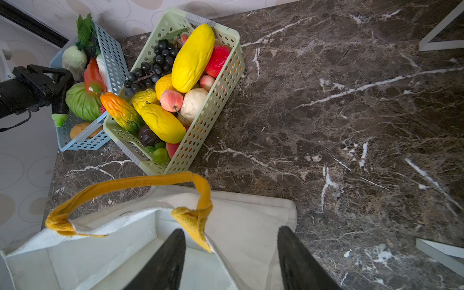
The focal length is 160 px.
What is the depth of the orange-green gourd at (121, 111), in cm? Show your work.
True size ≈ 4.4 cm
Opposite edges: (114, 119), (130, 104)
Size in pixels = √((130 − 114)² + (119 − 104)²) = 22 px
Depth = focal length × true size ÷ size in pixels = 160 × 4.4 ÷ 22 = 32.0 cm
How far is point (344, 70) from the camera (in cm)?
29.7
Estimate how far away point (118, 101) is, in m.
0.33
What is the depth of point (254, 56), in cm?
36.2
